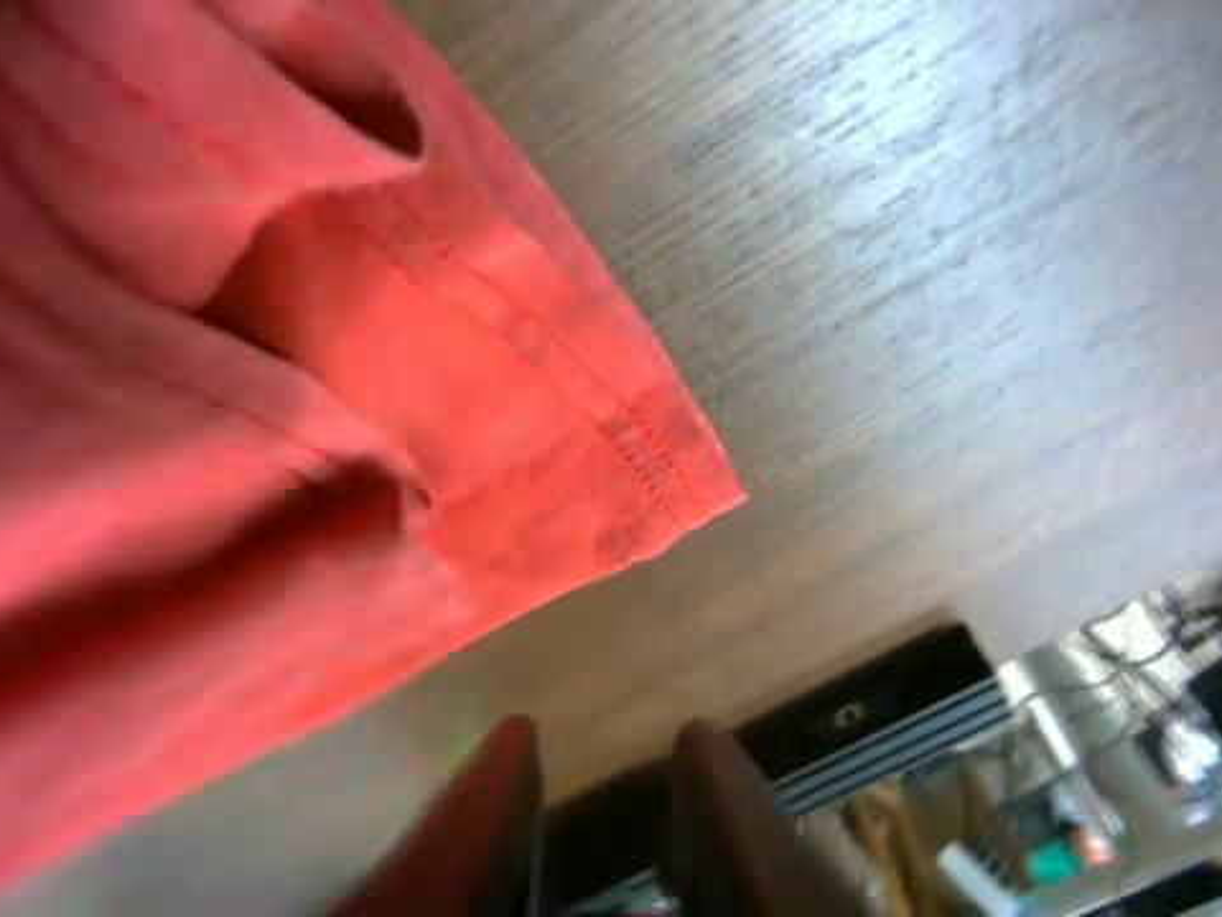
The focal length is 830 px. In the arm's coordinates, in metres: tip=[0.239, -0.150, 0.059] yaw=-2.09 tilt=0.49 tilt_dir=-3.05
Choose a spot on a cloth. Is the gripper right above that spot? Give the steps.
Cloth: pixel (245, 411)
Going straight down, the gripper lands at: (493, 397)
Gap right in the image ≈ -0.033 m
Gap up in the image ≈ 0.020 m
Image right, in the arm's axes = (cos(yaw), sin(yaw)) = (cos(-2.09), sin(-2.09)) = (-0.496, -0.868)
Image up, in the arm's axes = (-sin(yaw), cos(yaw)) = (0.868, -0.496)
Move = gap right * image right + gap up * image up = -0.033 * (-0.496, -0.868) + 0.020 * (0.868, -0.496) = (0.034, 0.019) m
New position = tip + move = (0.239, -0.150) + (0.034, 0.019) = (0.273, -0.131) m
Distance to move = sqrt(0.034^2 + 0.019^2) = 0.039 m
Lined up (within 0.02 m)? 0.039 >= 0.02, so no
